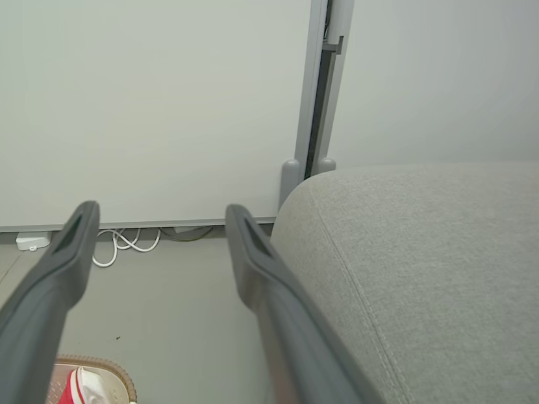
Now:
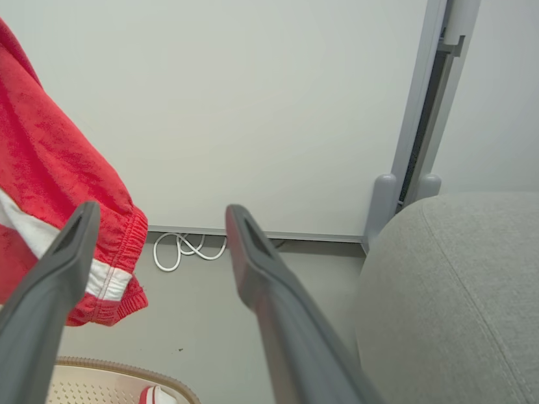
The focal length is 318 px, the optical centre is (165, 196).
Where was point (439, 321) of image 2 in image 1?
[315, 274]
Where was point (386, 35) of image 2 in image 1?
[279, 37]
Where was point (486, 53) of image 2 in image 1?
[361, 51]
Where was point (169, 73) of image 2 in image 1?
[89, 73]
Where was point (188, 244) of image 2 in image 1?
[123, 239]
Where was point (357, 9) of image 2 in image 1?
[253, 14]
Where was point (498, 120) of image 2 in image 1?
[376, 108]
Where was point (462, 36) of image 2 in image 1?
[341, 37]
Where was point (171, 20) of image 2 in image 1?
[87, 22]
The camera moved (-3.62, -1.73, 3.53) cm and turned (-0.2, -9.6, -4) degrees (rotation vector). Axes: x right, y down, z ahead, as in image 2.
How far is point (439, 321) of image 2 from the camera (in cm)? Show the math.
Match in image 1: (315, 274)
Lens distortion: too large to triangulate
Estimated depth ≈ 27.2 cm
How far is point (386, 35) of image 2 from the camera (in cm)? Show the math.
Match in image 1: (279, 37)
Lens distortion: too large to triangulate
Estimated depth ≈ 51.3 cm
